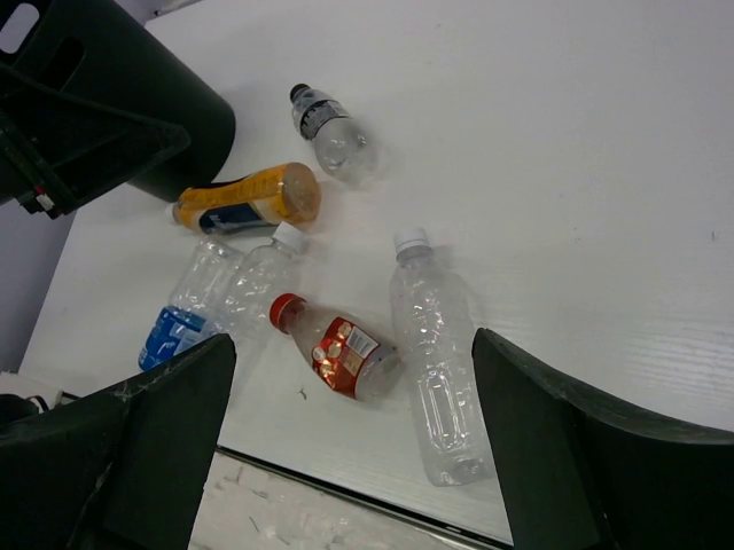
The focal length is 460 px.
Along the gripper's pointing direction, how far is the fingertip plane from the red cap at 289,300?
1: 19.4 centimetres 2: 69.2 centimetres 3: 45.3 centimetres 4: 29.7 centimetres
1
Side offset from my fingertips to the red cap at 289,300?
1: left: 7.3 centimetres 2: right: 7.3 centimetres
1
How far are the gripper fingertips from the orange-yellow bottle at 273,195?
1: 34.8 centimetres 2: 72.3 centimetres
1
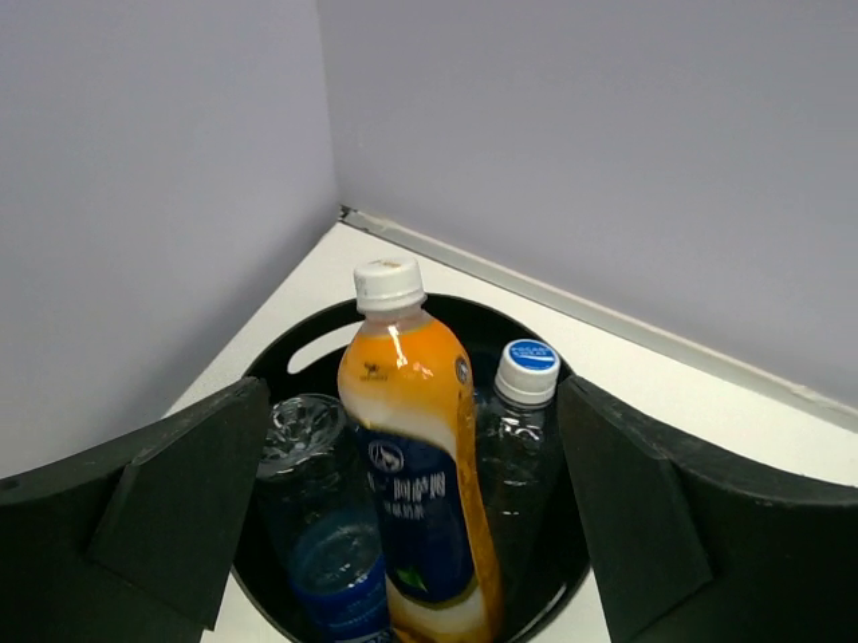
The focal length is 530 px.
Along the gripper's pointing direction, how far is the fingertip plane from the orange-yellow bottle at 406,387?
1: 2.7 centimetres 2: 1.5 centimetres
1
Side offset from my fingertips to the orange-yellow bottle at 406,387?
left: 0.4 centimetres
